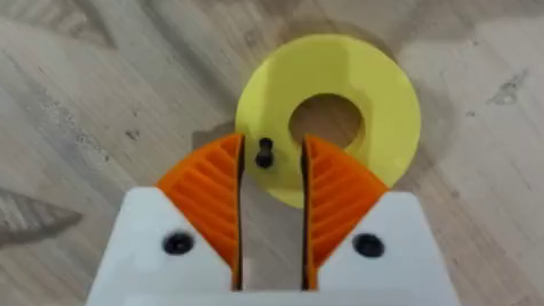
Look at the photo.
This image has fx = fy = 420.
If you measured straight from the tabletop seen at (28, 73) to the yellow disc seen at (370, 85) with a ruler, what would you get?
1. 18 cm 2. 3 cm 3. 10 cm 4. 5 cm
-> 1
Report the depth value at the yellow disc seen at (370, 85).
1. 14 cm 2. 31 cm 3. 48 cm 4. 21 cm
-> 4
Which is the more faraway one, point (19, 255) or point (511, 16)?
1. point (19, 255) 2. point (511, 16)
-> 1
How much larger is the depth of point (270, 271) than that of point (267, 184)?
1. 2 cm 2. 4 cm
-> 2
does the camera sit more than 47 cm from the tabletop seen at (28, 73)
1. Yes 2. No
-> 2
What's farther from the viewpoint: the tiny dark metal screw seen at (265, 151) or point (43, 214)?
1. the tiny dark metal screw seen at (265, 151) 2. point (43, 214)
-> 2
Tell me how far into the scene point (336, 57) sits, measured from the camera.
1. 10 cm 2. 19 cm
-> 2
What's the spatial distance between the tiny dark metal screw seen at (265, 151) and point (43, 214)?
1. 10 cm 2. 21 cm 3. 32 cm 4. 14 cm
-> 4
